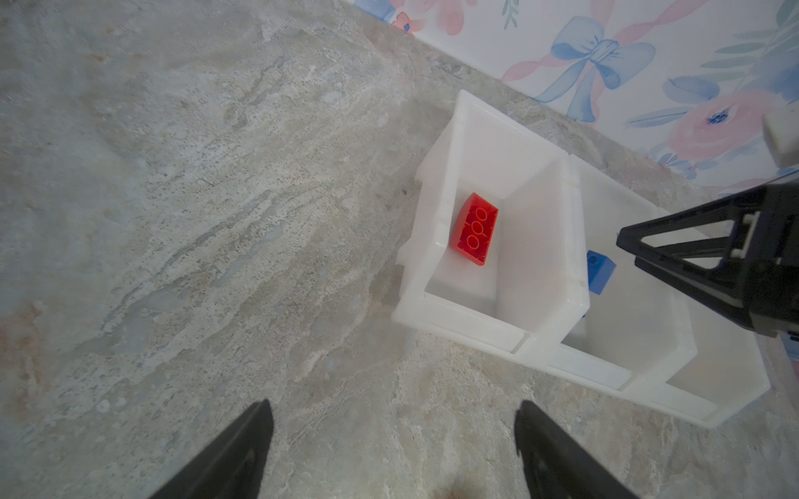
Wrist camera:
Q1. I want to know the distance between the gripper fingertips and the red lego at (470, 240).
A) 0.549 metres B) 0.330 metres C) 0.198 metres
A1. C

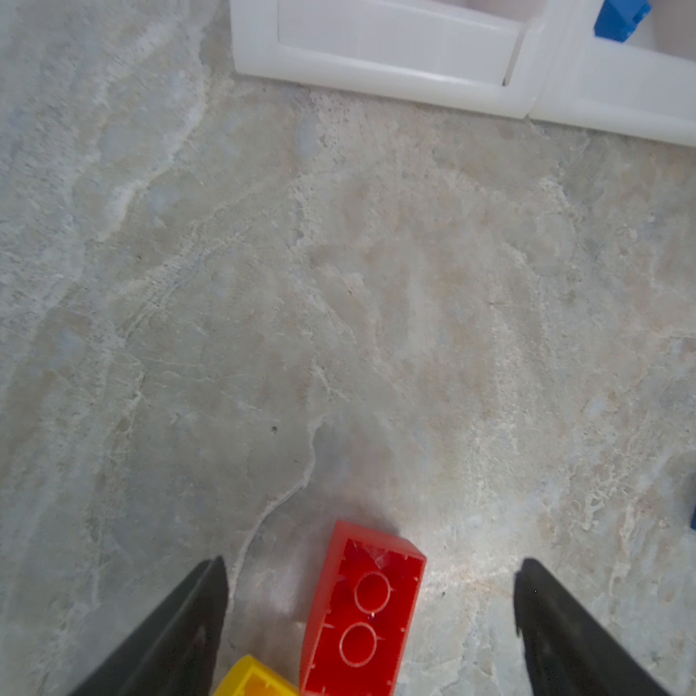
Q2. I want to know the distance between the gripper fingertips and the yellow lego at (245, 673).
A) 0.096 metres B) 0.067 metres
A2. B

